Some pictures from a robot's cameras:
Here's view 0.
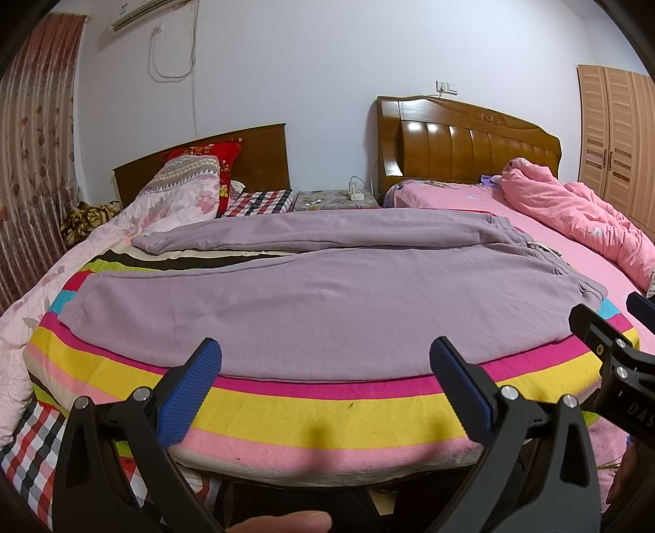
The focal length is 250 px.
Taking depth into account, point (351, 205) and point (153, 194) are 1.16 m apart.
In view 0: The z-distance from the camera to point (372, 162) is 1.63 m.
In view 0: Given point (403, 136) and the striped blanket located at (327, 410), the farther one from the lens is point (403, 136).
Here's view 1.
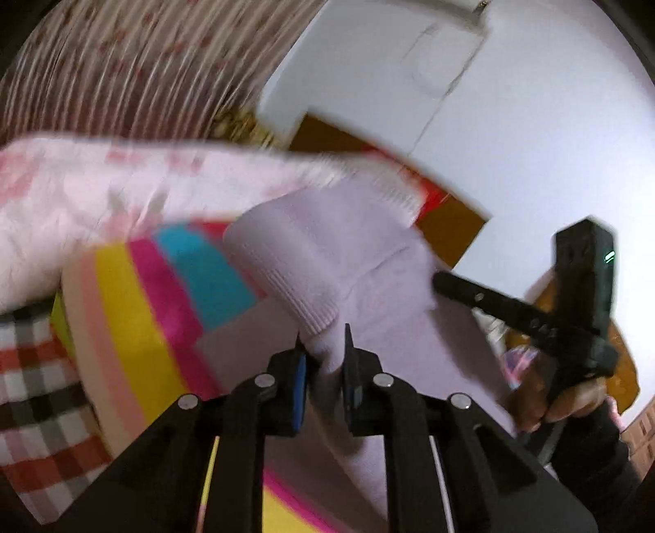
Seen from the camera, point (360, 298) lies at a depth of 0.15 m.
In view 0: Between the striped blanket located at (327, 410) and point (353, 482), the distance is 0.07 m.
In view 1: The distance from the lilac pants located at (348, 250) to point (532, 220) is 1.63 m.
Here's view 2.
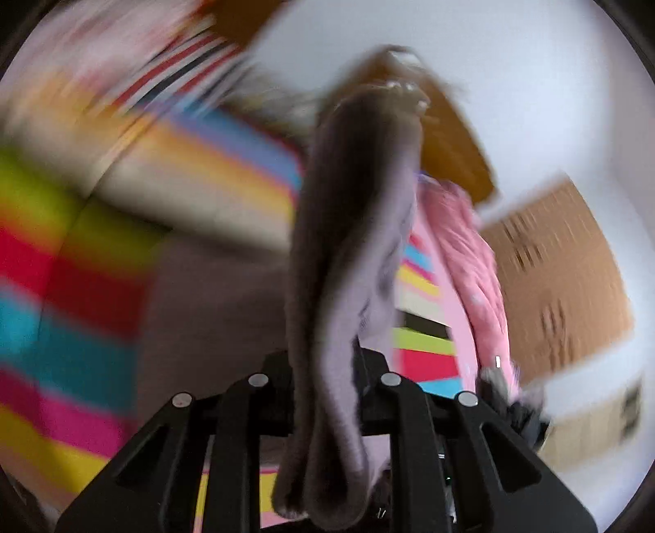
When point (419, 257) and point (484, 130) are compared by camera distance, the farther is point (484, 130).
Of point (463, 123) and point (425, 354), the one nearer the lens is point (425, 354).
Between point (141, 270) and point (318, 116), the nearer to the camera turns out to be point (141, 270).
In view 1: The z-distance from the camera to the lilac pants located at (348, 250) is 0.16 m.
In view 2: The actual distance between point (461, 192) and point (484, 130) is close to 0.77 m.
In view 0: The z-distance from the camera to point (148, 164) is 1.43 m.
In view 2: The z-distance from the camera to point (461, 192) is 1.37 m.
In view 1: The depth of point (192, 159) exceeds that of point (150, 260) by 0.47 m.
